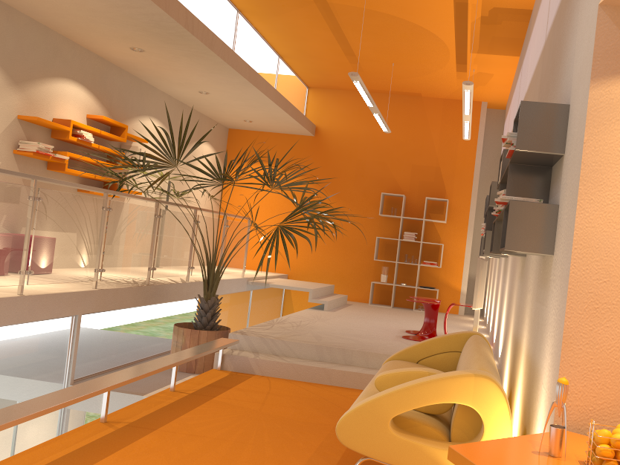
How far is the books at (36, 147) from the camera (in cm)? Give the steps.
Opposite edges: (18, 144), (53, 148)
Real size ≈ 36.7 cm
Apparent size = √((53 - 18)² + (148 - 144)²) = 35 px
Focal length ≈ 660 px
Depth = focal length × real size / apparent size = 660 × 36.7 / 35 = 692.1 cm
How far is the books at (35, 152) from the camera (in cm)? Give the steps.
Opposite edges: (16, 149), (54, 154)
Real size ≈ 39.4 cm
Apparent size = √((54 - 16)² + (154 - 149)²) = 38 px
Depth = focal length × real size / apparent size = 660 × 39.4 / 38 = 684.3 cm
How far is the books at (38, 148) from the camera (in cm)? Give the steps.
Opposite edges: (18, 144), (53, 149)
Real size ≈ 36.2 cm
Apparent size = √((53 - 18)² + (149 - 144)²) = 35 px
Depth = focal length × real size / apparent size = 660 × 36.2 / 35 = 682.6 cm
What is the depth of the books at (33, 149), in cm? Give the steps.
Opposite edges: (18, 145), (53, 149)
Real size ≈ 36.0 cm
Apparent size = √((53 - 18)² + (149 - 145)²) = 35 px
Depth = focal length × real size / apparent size = 660 × 36.0 / 35 = 678.9 cm
